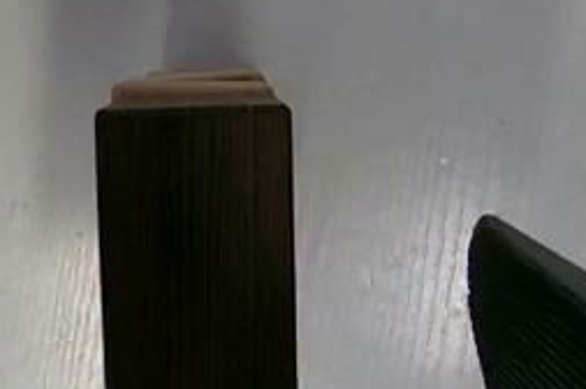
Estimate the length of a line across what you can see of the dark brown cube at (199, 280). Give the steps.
Real span ~ 2.9 cm
Opposite edges: (101, 283), (295, 278)
Span in the image = sqrt((295 - 101)**2 + (283 - 278)**2) = 194 px
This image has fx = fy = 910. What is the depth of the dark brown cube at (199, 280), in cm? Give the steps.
Depth = focal length * real span / span in the image = 910 * 2.9 / 194 = 13.6 cm
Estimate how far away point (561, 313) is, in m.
0.106
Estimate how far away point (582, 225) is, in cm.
27.6
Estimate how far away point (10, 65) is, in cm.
26.6
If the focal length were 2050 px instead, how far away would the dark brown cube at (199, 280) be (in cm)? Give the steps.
Depth = focal length * real span / span in the image = 2050 * 2.9 / 194 = 30.6 cm
